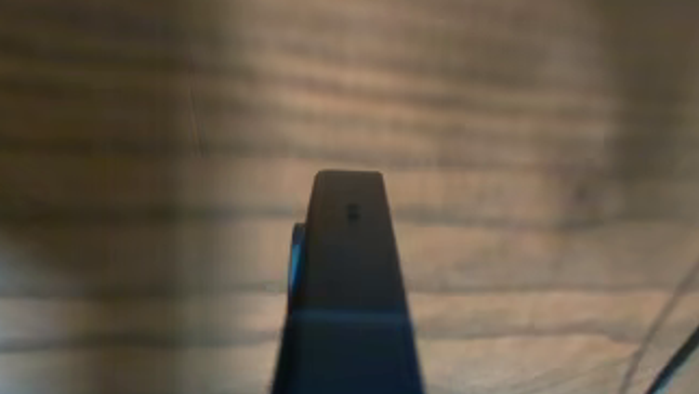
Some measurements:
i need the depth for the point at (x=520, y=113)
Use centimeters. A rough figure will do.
Approximately 18 centimeters
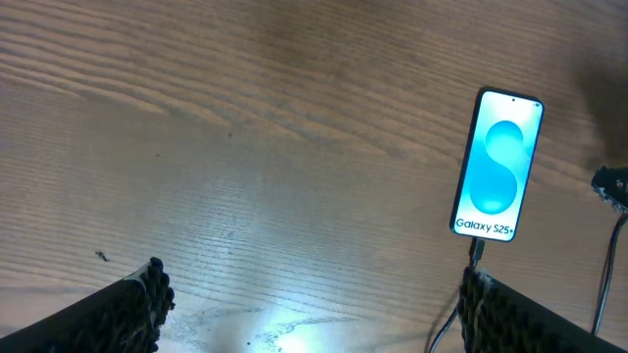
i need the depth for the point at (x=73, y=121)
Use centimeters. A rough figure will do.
Approximately 29 centimeters
